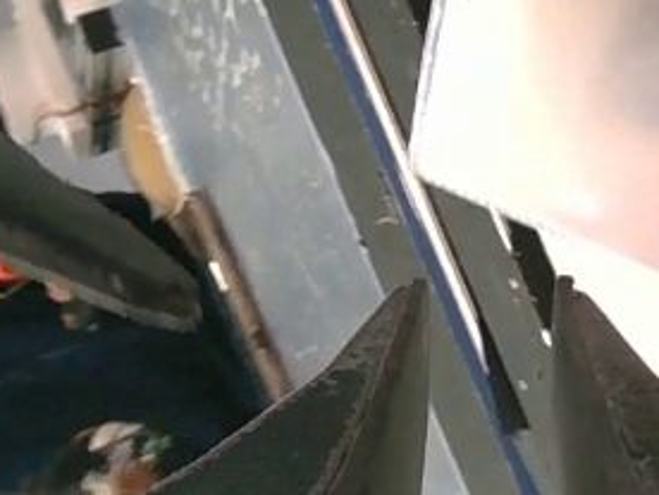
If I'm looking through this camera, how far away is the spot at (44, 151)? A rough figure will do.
104 cm
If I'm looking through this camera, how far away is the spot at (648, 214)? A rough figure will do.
16 cm
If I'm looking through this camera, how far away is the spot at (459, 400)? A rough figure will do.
35 cm
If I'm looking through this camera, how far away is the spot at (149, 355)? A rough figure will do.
101 cm
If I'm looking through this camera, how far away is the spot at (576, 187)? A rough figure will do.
16 cm
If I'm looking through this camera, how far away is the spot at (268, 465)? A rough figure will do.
9 cm
